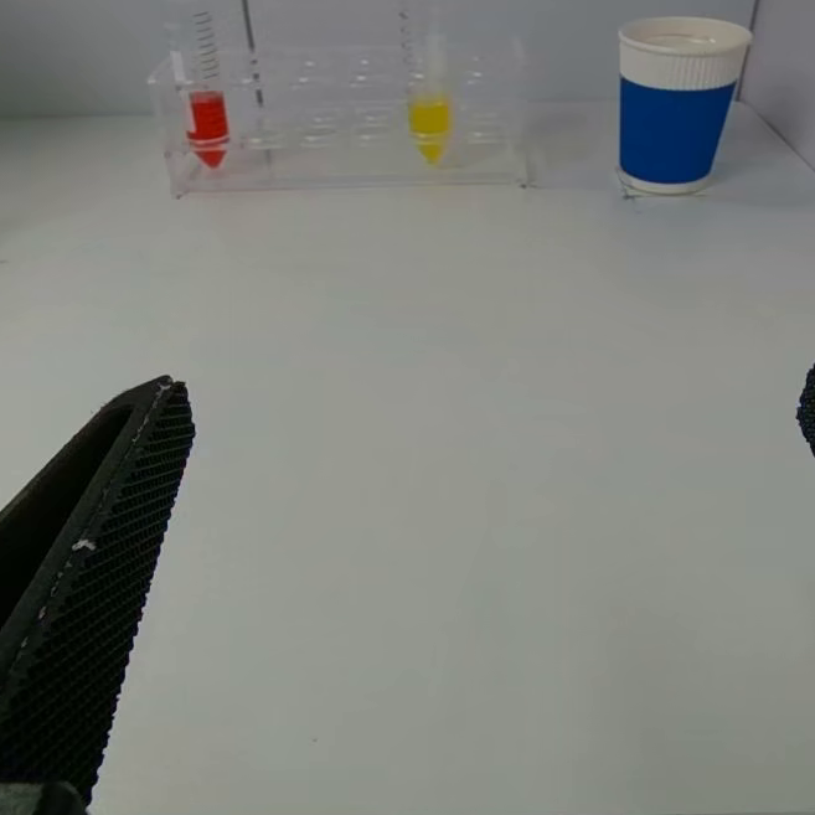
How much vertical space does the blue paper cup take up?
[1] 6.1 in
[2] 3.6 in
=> 2
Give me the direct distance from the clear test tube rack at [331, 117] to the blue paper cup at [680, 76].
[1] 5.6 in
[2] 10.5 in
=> 2
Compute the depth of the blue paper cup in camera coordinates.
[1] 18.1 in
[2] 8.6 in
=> 1
